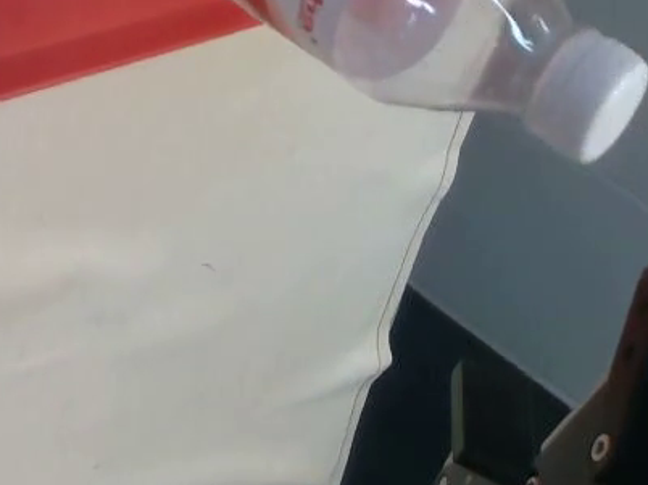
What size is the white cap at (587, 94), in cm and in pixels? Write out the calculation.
Physical size ≈ 3.2 cm
Opposite edges: (553, 148), (620, 43)
Apparent size = √((620 - 553)² + (148 - 43)²) = 125 px
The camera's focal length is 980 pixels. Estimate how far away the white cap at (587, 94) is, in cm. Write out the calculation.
Distance from the camera = focal length · physical size / apparent size = 980 · 3.2 / 125 = 25.1 cm
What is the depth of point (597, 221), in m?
1.332
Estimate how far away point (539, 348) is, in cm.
151.9
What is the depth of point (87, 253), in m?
0.503
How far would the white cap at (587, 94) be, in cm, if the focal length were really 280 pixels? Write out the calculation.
Distance from the camera = focal length · physical size / apparent size = 280 · 3.2 / 125 = 7.2 cm
